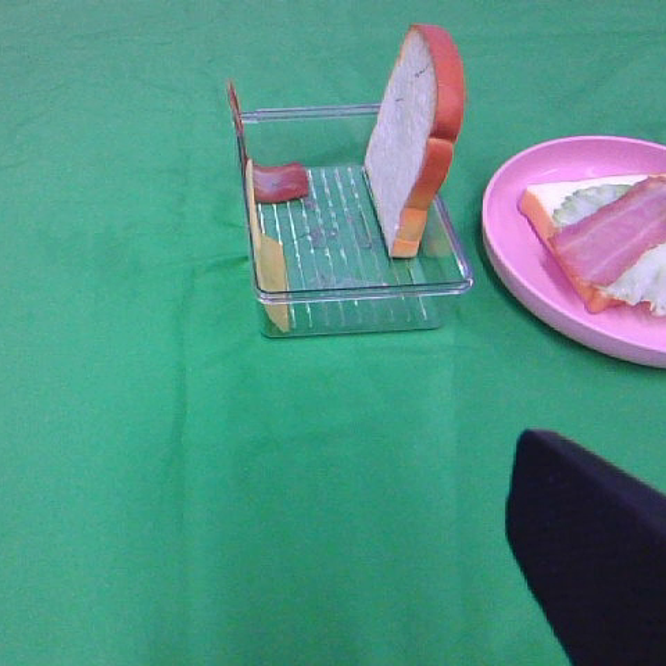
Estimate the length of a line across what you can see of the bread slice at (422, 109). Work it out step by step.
True size ≈ 13.9 cm
Opposite edges: (383, 234), (447, 33)
Apparent size = √((447 − 383)² + (234 − 33)²) = 211 px
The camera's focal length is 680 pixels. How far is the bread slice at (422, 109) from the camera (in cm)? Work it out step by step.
Depth = focal length × true size / apparent size = 680 × 13.9 / 211 = 44.8 cm
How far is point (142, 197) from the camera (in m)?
0.534
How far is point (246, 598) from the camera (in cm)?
34.2
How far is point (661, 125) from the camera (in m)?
0.597
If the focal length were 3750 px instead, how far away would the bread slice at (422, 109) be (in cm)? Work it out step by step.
Depth = focal length × true size / apparent size = 3750 × 13.9 / 211 = 247.0 cm
